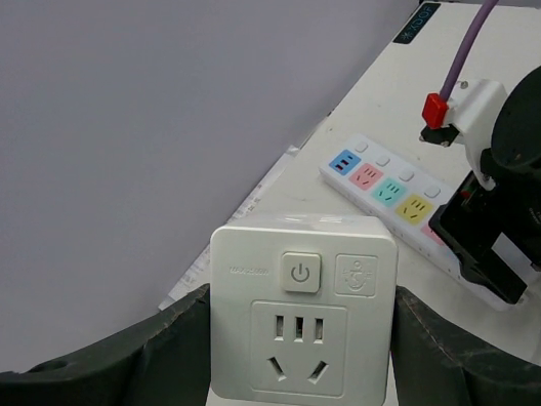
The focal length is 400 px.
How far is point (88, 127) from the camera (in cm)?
40.6
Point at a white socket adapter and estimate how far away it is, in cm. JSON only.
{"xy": [301, 289], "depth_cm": 12.4}
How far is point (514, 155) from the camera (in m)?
0.21
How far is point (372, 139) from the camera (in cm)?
58.7
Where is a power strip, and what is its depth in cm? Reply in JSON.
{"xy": [385, 187], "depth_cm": 49.8}
